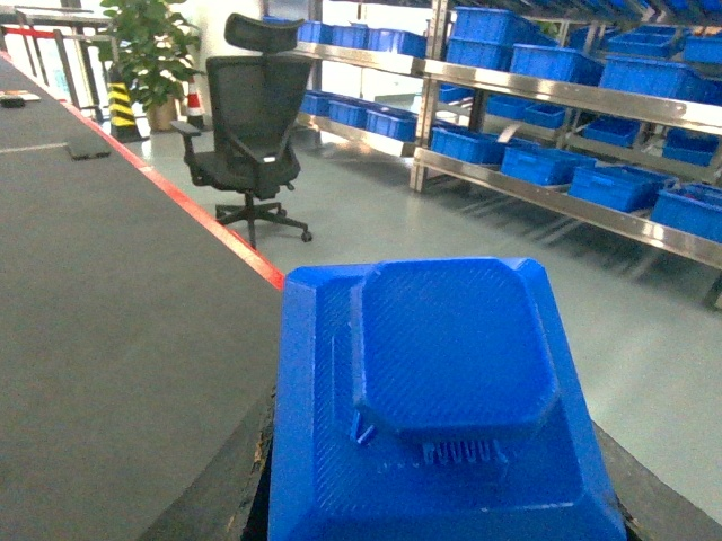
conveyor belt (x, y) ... (114, 339)
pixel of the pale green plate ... Not in the image
